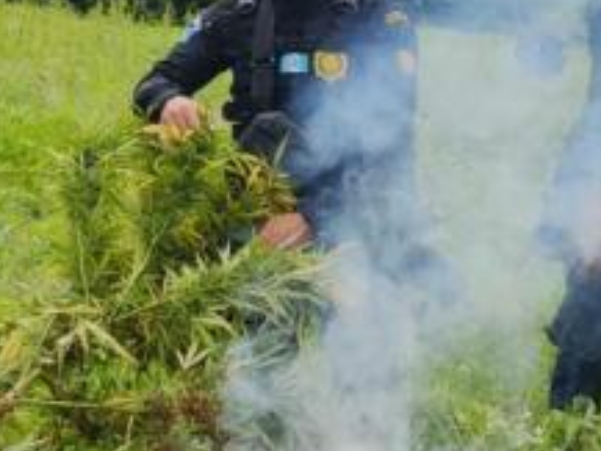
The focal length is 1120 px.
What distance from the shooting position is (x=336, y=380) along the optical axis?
8.96 ft

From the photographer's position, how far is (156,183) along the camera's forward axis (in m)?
2.61

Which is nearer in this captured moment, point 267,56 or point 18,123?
point 267,56

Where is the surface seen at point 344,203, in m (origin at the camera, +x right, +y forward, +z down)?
(0.13, 3.16, -0.06)

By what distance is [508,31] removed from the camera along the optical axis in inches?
186

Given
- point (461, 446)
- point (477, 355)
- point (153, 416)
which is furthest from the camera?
point (477, 355)

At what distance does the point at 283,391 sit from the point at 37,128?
4851 millimetres

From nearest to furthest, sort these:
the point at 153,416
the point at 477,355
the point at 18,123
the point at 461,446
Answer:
the point at 153,416, the point at 461,446, the point at 477,355, the point at 18,123

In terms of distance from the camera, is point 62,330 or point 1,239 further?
point 1,239

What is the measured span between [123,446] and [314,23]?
5.23 ft

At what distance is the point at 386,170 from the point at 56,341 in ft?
4.00

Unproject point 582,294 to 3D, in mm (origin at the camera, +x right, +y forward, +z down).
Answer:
(994, 3892, 248)

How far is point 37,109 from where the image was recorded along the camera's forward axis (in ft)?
25.1

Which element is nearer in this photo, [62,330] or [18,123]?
[62,330]

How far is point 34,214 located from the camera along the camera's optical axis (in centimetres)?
593

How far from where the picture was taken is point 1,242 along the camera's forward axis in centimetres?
495

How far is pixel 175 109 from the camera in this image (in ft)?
9.35

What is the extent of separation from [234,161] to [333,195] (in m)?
0.49

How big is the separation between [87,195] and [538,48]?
6.11 ft

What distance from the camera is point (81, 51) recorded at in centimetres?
1033

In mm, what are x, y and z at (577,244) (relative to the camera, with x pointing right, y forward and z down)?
(957, 3825, 68)

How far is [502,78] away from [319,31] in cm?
533

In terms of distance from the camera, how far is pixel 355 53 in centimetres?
339
